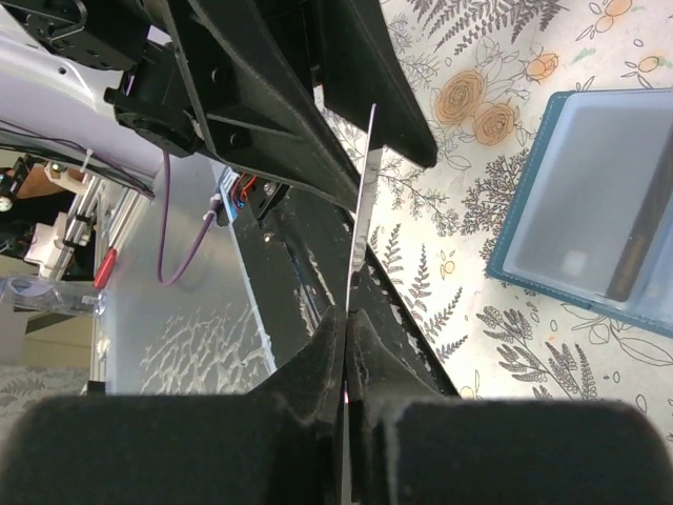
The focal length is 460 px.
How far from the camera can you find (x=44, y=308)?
0.804m

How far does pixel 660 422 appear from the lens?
16.9 centimetres

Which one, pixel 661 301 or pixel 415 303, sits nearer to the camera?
pixel 661 301

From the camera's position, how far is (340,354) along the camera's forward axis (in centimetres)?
9.8

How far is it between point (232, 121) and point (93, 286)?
2.626ft

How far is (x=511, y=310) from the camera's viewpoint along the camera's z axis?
0.753ft

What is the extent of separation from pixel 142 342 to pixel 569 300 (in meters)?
0.573

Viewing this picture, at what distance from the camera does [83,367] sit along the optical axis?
2.240 meters

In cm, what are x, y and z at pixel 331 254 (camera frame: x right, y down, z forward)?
(-0.4, 0.1, 35.8)

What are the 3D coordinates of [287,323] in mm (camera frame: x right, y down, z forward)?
(-40, 58, 371)

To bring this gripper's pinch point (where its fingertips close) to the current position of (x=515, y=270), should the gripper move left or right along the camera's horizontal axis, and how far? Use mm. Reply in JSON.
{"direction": "right", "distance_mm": 85}

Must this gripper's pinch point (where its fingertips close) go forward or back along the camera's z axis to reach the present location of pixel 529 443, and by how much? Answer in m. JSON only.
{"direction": "back", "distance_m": 0.119}

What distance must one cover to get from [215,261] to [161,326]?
0.142m

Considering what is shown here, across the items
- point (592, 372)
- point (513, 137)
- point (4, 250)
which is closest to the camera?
point (592, 372)

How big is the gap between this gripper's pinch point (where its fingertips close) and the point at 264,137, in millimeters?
92

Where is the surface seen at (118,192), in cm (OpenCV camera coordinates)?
(-47.7, -13.2, 100.7)

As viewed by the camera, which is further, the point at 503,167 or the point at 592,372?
the point at 503,167

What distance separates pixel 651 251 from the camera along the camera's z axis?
17.8 cm

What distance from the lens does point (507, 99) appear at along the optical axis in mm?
268

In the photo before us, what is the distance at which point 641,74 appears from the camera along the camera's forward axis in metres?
0.211

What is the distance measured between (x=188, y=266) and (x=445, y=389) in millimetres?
411

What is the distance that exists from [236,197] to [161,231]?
0.219m

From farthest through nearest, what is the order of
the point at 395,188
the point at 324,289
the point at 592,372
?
1. the point at 324,289
2. the point at 395,188
3. the point at 592,372

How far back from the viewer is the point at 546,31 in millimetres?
260

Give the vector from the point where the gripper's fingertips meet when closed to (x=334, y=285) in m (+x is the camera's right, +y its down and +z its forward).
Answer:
(-0.005, 0.005, 0.196)

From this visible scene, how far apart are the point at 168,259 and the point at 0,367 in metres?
1.951
